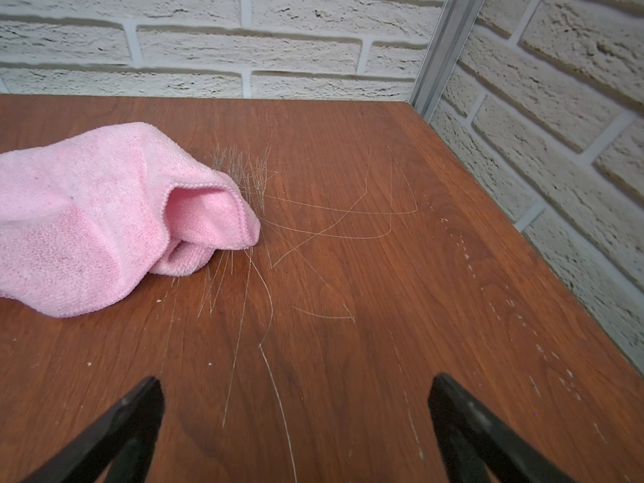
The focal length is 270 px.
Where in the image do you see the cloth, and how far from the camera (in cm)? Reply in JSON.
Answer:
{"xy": [62, 226], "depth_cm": 15.7}

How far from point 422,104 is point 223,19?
29.6cm

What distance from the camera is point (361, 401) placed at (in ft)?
0.513

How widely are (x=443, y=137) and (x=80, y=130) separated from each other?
1.505 feet

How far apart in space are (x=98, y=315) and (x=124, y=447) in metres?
0.120

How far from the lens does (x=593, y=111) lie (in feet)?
0.786

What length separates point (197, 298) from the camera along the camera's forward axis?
0.173 metres

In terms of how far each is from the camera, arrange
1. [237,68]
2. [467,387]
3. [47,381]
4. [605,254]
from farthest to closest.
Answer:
[237,68]
[605,254]
[467,387]
[47,381]

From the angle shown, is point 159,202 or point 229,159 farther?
point 229,159

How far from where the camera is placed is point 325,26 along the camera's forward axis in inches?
13.36

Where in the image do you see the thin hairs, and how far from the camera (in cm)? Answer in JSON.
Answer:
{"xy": [250, 175], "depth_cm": 25.9}

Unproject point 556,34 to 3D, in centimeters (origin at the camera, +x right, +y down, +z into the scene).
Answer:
(21.3, -17.6, 26.2)

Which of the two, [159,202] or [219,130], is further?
[219,130]

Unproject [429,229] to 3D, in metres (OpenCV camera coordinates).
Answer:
(0.097, -0.010, 0.255)

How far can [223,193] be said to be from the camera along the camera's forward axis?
0.526ft

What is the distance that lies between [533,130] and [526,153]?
21mm

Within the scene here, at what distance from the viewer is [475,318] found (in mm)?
206

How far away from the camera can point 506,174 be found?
0.320 m

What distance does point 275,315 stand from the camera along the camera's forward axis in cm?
17.7
